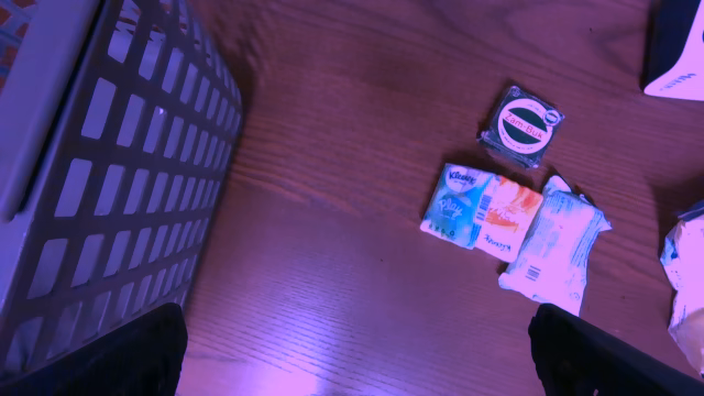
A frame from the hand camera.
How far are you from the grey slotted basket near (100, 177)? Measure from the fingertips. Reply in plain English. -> Something like 15.0 cm.
